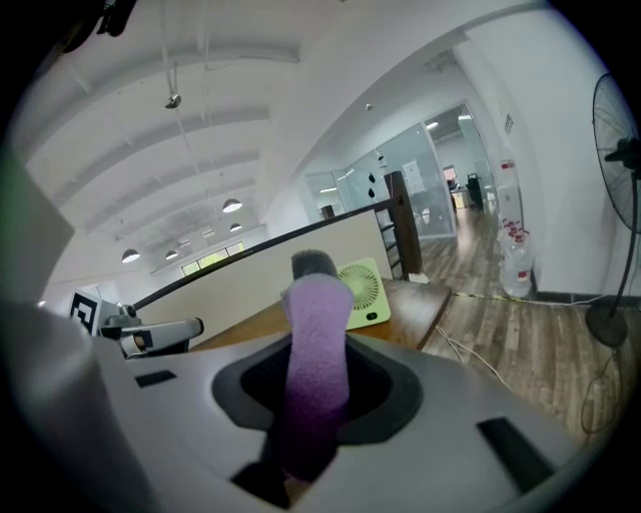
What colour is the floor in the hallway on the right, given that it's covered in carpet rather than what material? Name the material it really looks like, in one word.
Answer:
Wood
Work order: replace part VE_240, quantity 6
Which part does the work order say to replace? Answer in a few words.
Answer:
VE_240
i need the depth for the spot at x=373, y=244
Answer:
about 1.03 m
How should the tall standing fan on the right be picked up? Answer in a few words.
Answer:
By its pole, not the grille
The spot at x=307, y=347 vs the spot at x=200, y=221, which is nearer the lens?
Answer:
the spot at x=307, y=347
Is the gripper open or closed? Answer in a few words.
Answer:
Can't tell from this view
